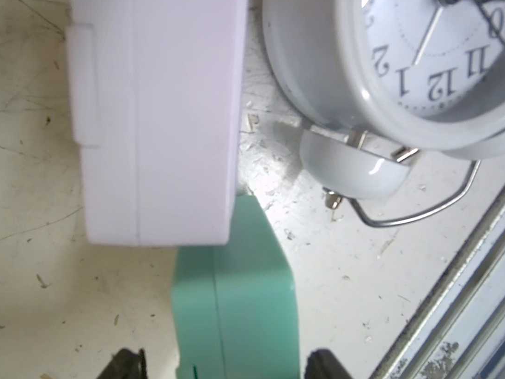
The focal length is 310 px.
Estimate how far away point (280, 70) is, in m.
0.107
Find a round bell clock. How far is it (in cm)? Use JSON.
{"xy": [428, 16], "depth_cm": 8.6}
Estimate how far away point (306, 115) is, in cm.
11.8
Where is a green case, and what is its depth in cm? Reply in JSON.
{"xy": [234, 303], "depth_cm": 7.1}
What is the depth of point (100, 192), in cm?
6.0
